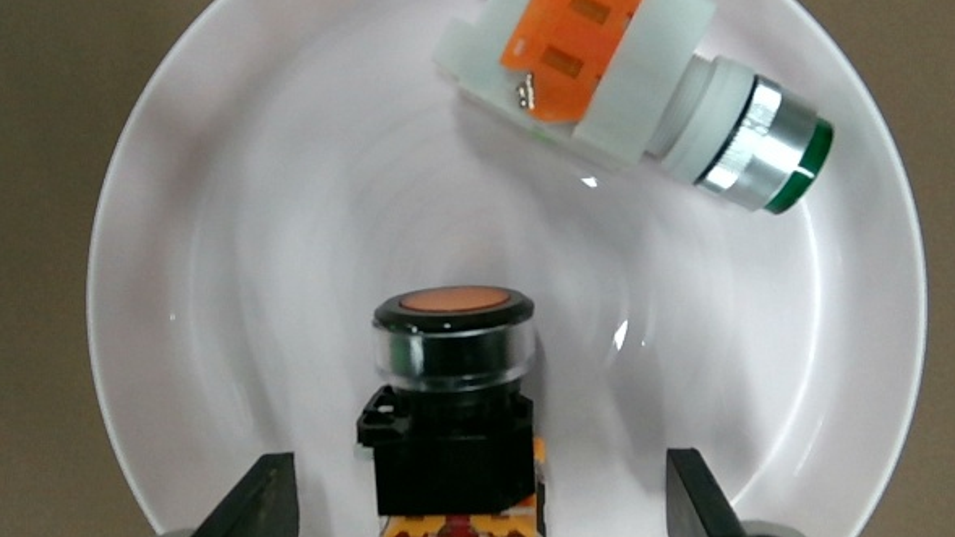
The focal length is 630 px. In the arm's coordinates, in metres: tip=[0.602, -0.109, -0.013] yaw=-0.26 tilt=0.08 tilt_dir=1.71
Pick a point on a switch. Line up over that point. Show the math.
Switch: at (482, 513)
Spot straight below the gripper: (481, 461)
Error right in the picture ≈ 0.003 m
Error up in the picture ≈ 0.004 m
Picture right, in the arm's axes = (cos(yaw), sin(yaw)) = (cos(-0.26), sin(-0.26)) = (0.966, -0.257)
Picture up, in the arm's axes = (-sin(yaw), cos(yaw)) = (0.257, 0.966)
Move = error right · picture right + error up · picture up = 0.003 · (0.966, -0.257) + 0.004 · (0.257, 0.966) = (0.004, 0.003) m
New position = tip + move = (0.602, -0.109) + (0.004, 0.003) = (0.606, -0.106) m
Length of the move = √(0.004² + 0.003²) = 0.005 m
Lined up before the move (within 0.02 m)? 0.005 < 0.02, so yes
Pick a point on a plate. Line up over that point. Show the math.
Plate: at (245, 249)
Spot straight below the gripper: (481, 461)
Error right in the picture ≈ -0.056 m
Error up in the picture ≈ 0.058 m
Picture right, in the arm's axes = (cos(yaw), sin(yaw)) = (cos(-0.26), sin(-0.26)) = (0.966, -0.257)
Picture up, in the arm's axes = (-sin(yaw), cos(yaw)) = (0.257, 0.966)
Move = error right · picture right + error up · picture up = -0.056 · (0.966, -0.257) + 0.058 · (0.257, 0.966) = (-0.039, 0.070) m
New position = tip + move = (0.602, -0.109) + (-0.039, 0.070) = (0.563, -0.039) m
Length of the move = √((-0.039)² + 0.070²) = 0.080 m
Lined up before the move (within 0.02 m)? 0.080 ≥ 0.02, so no
